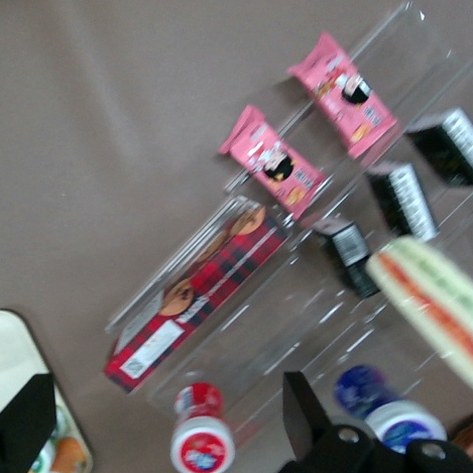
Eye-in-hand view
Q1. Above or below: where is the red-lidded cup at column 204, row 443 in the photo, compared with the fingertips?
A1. below

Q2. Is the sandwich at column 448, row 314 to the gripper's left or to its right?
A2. right

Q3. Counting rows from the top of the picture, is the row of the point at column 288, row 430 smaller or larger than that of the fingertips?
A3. larger

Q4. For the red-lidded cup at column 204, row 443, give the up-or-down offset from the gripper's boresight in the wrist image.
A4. 0.154 m down

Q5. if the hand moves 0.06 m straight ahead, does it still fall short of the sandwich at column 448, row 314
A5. yes

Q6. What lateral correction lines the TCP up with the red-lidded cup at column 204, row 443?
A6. 0.015 m to the right

